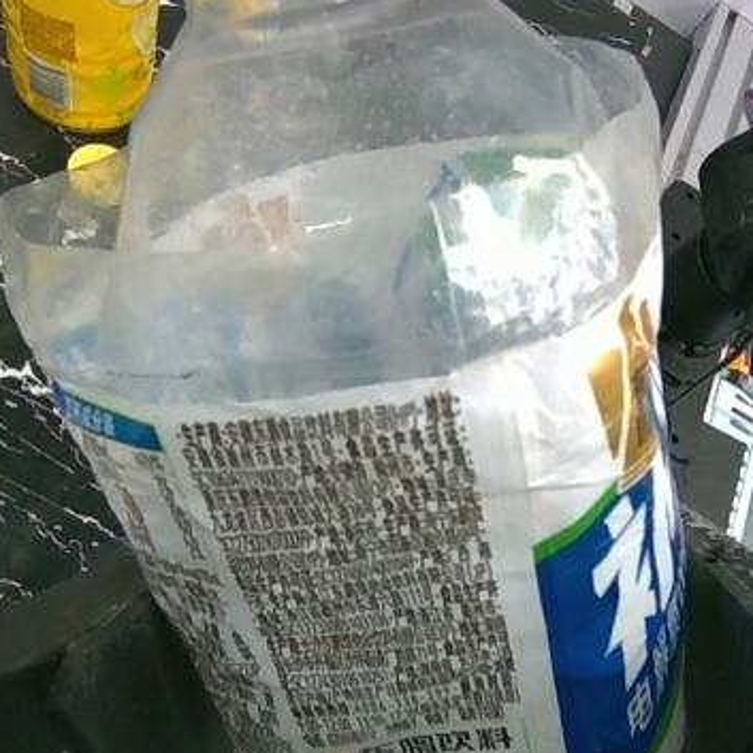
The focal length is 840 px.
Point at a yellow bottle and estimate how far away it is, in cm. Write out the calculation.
Position in the image: (79, 22)
Opposite edges: (3, 5), (156, 5)
Size in pixels = 156 - 3 = 153 px
Real size ≈ 6.7 cm
Distance from the camera = focal length · real size / size in pixels = 840 · 6.7 / 153 = 36.8 cm
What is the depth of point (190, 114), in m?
0.078
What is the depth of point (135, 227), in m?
0.074
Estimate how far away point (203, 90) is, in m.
0.078
